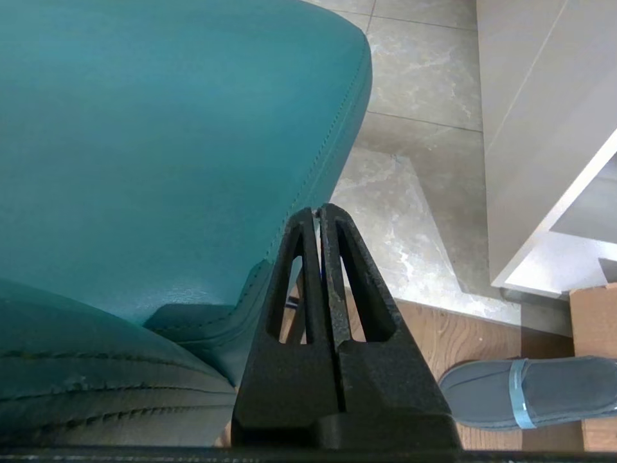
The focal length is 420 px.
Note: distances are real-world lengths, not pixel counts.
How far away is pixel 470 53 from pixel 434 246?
2.507 feet

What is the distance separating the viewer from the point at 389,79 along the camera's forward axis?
125.7 centimetres

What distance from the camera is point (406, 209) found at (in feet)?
3.227

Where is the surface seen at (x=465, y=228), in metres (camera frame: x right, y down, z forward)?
(0.355, -0.007, 0.956)

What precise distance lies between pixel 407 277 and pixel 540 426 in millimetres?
339

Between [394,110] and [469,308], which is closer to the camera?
[469,308]

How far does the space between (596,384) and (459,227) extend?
0.422m

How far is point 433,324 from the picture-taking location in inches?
31.95

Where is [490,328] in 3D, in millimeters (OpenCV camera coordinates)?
(350, 188, 812)

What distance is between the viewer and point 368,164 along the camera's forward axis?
106.6 centimetres

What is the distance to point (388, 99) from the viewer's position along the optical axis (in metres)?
1.226

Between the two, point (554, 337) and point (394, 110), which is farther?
point (394, 110)

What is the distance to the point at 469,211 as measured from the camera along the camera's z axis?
98.6cm

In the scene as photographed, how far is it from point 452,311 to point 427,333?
7.4cm

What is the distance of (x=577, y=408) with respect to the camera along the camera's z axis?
0.606m

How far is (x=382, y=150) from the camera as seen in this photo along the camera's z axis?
1.101m

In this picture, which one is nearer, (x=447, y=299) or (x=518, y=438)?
(x=518, y=438)

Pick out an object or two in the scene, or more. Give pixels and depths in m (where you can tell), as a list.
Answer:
- grey slipper (543, 391): 0.645 m
- teal seat (99, 128)
